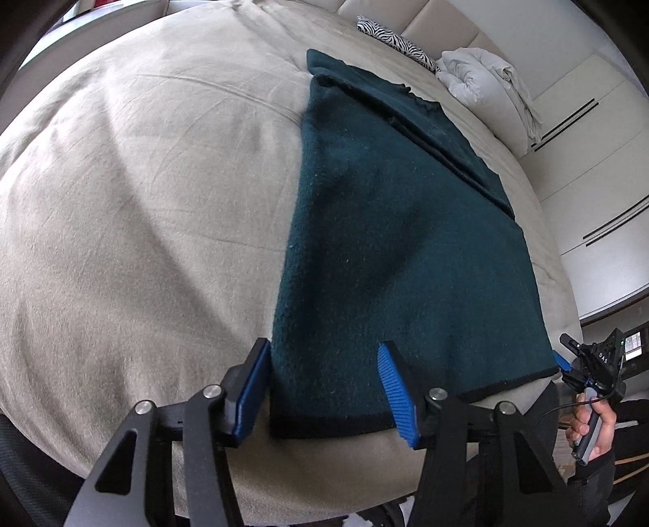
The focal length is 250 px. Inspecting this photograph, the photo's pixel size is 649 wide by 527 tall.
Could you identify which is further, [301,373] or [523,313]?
[523,313]

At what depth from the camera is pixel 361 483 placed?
0.09m

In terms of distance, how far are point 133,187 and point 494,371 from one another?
0.28 metres

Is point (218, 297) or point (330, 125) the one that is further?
point (330, 125)

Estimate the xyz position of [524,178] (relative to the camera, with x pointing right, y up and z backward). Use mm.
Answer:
(899, 457, -778)

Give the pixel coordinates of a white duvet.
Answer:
(487, 85)

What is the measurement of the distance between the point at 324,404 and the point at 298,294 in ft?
0.17

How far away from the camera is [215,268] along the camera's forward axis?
0.337 ft

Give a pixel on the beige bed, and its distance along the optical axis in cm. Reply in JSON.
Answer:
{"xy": [142, 203], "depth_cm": 9.3}

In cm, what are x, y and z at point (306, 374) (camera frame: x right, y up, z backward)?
(-0.9, -4.2, -10.2)

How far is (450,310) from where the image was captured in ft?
0.54

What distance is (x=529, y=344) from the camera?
0.21 meters

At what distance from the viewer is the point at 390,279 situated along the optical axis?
148 mm

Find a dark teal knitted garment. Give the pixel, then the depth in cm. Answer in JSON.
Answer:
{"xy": [406, 251], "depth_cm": 16.5}

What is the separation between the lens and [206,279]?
9.9 centimetres

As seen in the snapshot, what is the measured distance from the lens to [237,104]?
0.14 m

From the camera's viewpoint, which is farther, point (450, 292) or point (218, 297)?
point (450, 292)

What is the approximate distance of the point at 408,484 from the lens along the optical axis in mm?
103

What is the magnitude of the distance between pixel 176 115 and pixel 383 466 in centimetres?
25.1

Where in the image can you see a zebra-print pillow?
[396,41]

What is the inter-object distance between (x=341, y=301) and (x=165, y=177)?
0.12 metres
